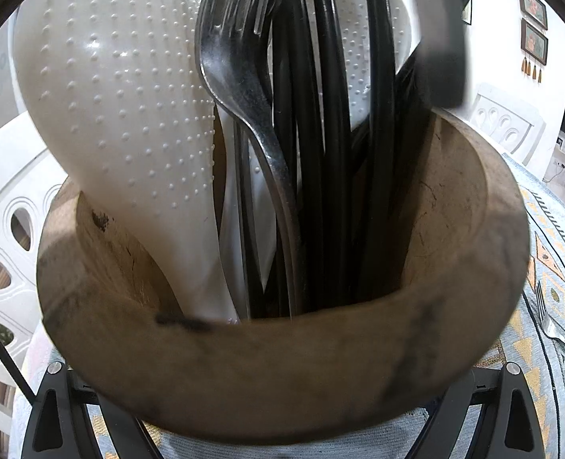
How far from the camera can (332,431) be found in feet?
0.087

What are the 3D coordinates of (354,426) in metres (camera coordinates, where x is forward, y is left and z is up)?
(0.027, -0.011, -0.029)

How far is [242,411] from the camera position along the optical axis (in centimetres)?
2.8

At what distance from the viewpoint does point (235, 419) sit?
27 mm

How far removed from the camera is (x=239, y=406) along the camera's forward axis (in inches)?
1.13

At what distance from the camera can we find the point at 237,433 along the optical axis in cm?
2.6

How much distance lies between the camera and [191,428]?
26 millimetres

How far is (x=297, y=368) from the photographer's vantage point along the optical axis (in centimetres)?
3.2

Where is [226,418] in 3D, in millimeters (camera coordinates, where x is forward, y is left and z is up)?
(27, 8, -28)

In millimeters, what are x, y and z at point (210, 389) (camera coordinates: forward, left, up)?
(30, 11, -24)

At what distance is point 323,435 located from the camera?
26mm

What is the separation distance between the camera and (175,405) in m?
0.028
